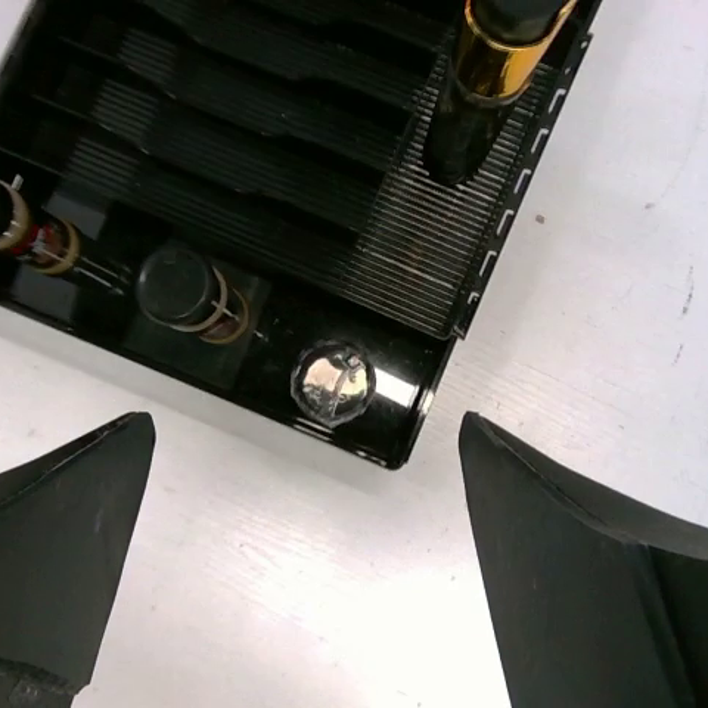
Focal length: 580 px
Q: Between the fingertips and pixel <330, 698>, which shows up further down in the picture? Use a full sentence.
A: Pixel <330, 698> is further down in the picture.
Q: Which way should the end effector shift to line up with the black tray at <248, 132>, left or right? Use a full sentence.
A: The black tray at <248, 132> is positioned to the gripper's left.
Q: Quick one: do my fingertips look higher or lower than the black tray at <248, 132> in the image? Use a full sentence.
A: In the image, the fingertips appear lower than the black tray at <248, 132>.
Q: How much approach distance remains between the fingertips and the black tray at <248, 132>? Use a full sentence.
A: Only counting the approach direction, the black tray at <248, 132> is forward of the fingertip plane by 279 mm.
